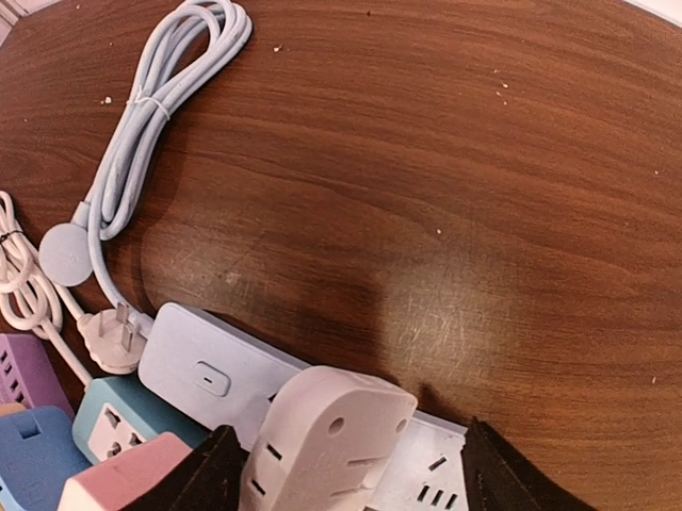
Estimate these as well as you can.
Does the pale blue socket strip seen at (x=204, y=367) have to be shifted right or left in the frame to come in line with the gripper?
right
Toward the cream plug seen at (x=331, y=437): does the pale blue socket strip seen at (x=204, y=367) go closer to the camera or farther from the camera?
closer
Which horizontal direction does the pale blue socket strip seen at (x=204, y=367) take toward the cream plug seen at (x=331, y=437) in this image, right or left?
right
